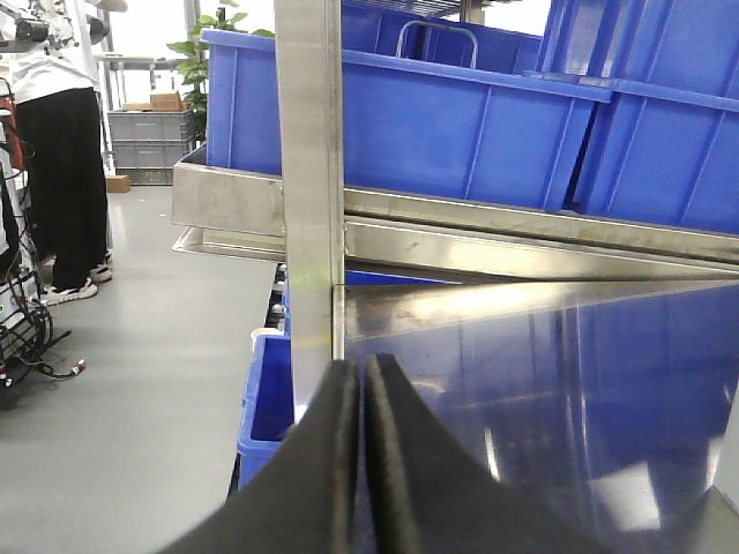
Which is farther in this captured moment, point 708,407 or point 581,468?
point 708,407

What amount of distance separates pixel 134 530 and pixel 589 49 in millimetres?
1348

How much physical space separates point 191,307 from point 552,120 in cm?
203.3

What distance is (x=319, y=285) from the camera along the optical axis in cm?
63.9

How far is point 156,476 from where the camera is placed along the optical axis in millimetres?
1494

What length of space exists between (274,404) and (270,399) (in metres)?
0.013

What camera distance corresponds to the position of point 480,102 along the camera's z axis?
2.170 feet

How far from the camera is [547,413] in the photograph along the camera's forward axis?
15.93 inches

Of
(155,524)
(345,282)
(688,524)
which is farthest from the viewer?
(155,524)

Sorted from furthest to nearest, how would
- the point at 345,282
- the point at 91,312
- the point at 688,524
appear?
the point at 91,312 → the point at 345,282 → the point at 688,524

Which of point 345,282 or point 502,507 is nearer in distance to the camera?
point 502,507

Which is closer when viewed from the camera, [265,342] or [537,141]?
[537,141]

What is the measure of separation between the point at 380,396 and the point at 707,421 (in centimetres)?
39.2

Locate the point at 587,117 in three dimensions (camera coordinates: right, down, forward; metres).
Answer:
(0.270, -0.159, 0.672)

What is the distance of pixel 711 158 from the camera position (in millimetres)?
700

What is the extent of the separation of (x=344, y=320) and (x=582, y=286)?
27.5cm

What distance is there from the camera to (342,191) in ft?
2.005

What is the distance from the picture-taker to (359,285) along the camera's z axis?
2.109 feet

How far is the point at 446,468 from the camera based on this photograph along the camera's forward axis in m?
0.076

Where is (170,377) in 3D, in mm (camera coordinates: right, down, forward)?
(-624, 421, 1924)

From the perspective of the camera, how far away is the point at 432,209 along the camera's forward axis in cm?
66.6

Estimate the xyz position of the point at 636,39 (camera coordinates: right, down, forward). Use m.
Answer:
(0.323, -0.246, 0.663)

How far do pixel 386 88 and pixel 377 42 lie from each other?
0.589 meters
